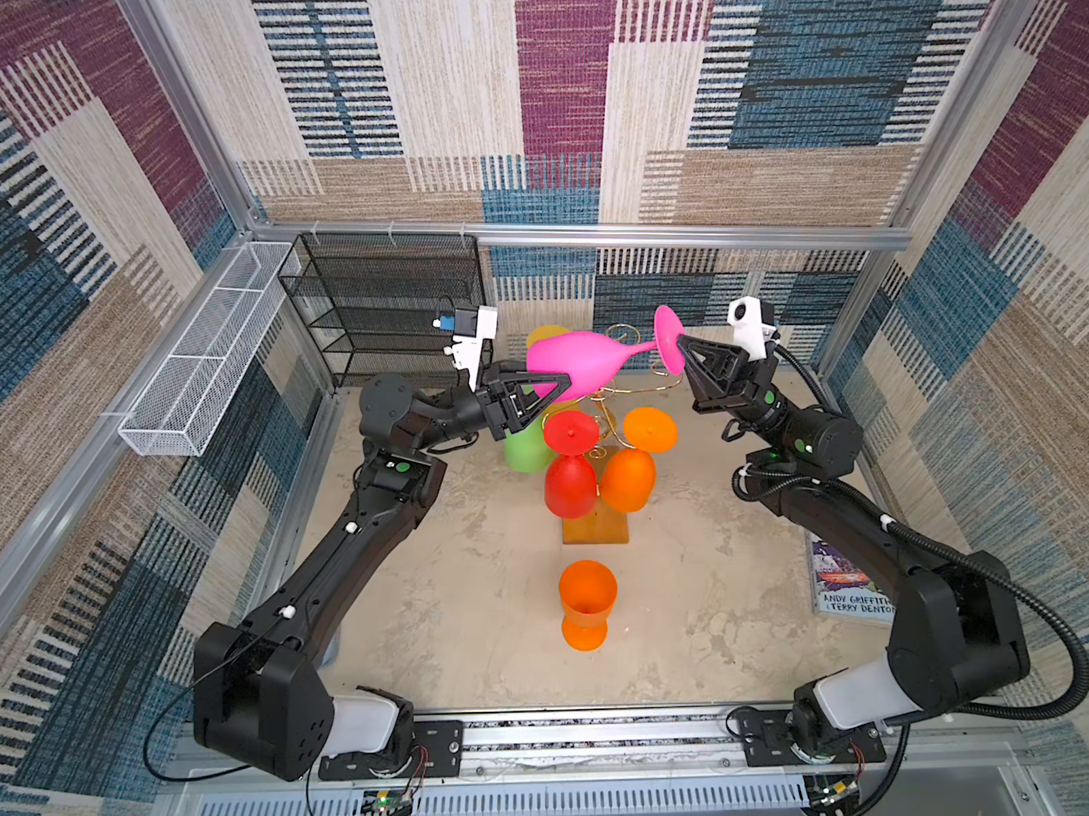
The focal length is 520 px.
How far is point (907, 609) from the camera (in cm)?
45.7
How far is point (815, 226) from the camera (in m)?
0.995
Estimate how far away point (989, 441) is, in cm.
79.5
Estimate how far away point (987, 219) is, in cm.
78.9
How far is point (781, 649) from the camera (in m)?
0.843
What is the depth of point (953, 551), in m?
0.475
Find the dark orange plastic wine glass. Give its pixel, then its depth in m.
(588, 591), 0.796 m
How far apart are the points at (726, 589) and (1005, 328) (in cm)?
58.3
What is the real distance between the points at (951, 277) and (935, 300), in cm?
4.8
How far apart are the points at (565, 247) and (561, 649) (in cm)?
74.1
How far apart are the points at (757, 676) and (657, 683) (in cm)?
15.8
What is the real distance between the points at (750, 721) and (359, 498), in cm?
65.1
